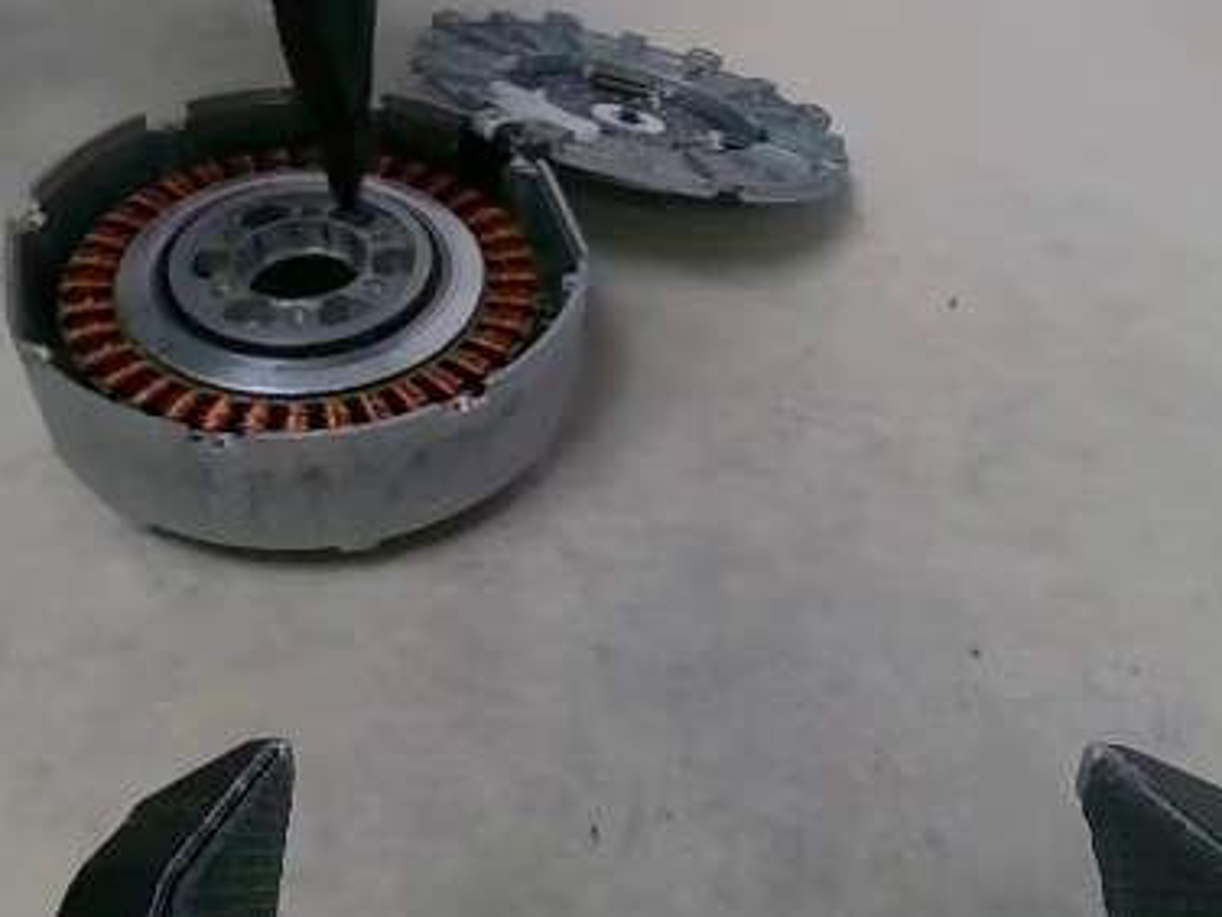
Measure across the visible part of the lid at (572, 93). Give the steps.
True size ≈ 8.8 cm
Edge pixels: (413, 52), (847, 165)
Size in pixels = √((847 - 413)² + (165 - 52)²) = 448 px
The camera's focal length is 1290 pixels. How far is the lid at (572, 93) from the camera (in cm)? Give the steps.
Depth = focal length × true size / size in pixels = 1290 × 8.8 / 448 = 25.3 cm
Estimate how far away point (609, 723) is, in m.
0.174
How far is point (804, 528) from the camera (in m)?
0.201
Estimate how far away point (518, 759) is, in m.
0.169
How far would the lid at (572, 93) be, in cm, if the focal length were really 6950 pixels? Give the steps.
Depth = focal length × true size / size in pixels = 6950 × 8.8 / 448 = 136.5 cm
